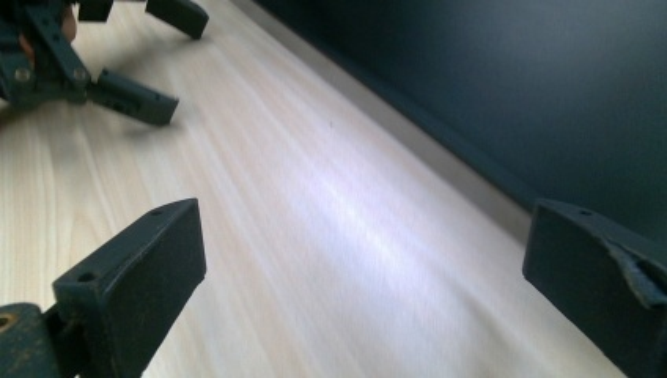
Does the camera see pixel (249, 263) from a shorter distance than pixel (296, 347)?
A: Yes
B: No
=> B
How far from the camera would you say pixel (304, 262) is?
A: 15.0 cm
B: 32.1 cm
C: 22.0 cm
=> A
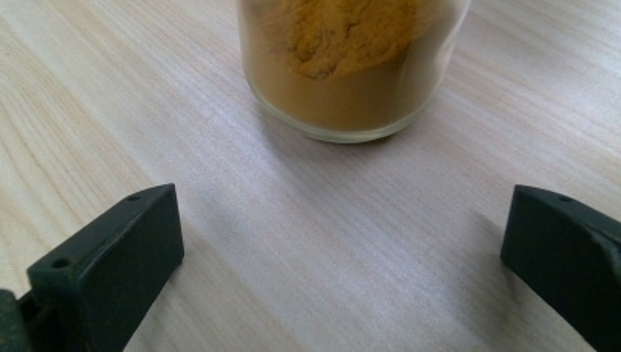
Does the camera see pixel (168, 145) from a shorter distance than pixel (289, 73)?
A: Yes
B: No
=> B
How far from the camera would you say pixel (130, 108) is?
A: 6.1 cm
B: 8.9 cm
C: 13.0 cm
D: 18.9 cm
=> C
